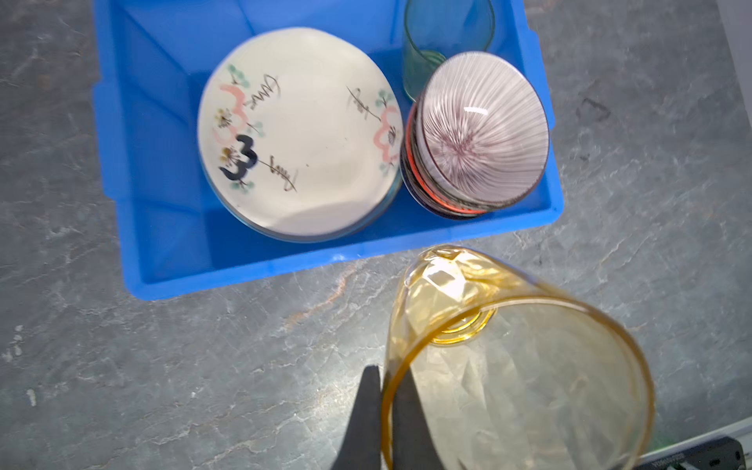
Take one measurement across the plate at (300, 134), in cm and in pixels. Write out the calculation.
True span ~ 20.5 cm
Edges: (295, 28), (305, 242)
Apparent span = sqrt((305 - 295)**2 + (242 - 28)**2) = 214 px
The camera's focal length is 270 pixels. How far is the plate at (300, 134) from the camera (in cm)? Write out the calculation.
Distance from the camera = focal length * true span / apparent span = 270 * 20.5 / 214 = 25.9 cm
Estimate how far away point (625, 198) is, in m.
0.350
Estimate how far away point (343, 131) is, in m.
0.287
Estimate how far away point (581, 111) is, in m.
0.352
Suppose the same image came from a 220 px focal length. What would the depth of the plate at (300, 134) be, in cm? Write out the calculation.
Distance from the camera = focal length * true span / apparent span = 220 * 20.5 / 214 = 21.1 cm
